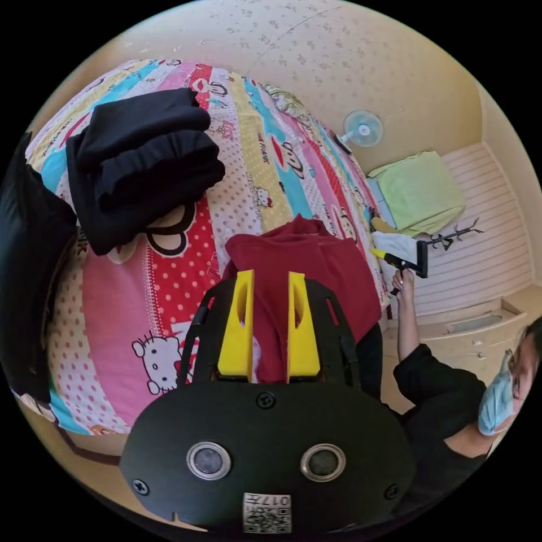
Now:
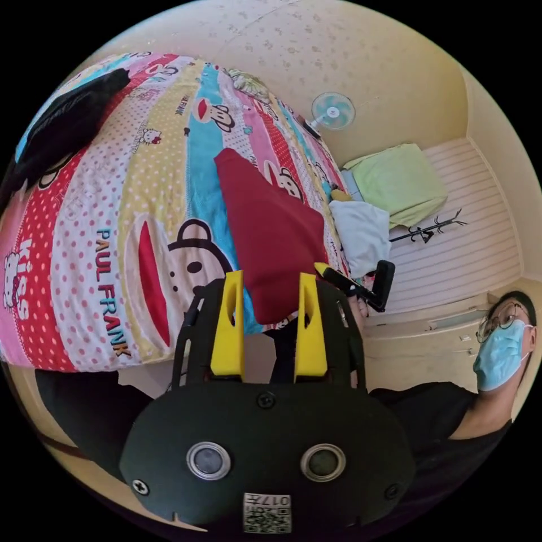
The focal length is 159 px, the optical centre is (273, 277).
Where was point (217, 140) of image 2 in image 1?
[301, 193]
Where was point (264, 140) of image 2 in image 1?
[324, 180]
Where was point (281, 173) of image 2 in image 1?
[342, 214]
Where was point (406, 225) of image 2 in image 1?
[428, 233]
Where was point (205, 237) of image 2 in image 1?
hidden
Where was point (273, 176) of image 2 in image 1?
[338, 221]
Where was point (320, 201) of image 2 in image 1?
[365, 231]
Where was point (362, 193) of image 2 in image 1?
[388, 202]
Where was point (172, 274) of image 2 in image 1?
hidden
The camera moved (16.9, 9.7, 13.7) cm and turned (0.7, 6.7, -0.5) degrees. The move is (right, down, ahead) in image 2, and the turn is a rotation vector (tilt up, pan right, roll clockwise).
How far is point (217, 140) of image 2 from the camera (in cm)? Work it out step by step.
In image 1: (301, 193)
Lens distortion: too large to triangulate
Depth ≈ 28.5 cm
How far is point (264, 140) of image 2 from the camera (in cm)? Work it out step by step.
In image 1: (324, 180)
Lens distortion: too large to triangulate
Depth ≈ 42.6 cm
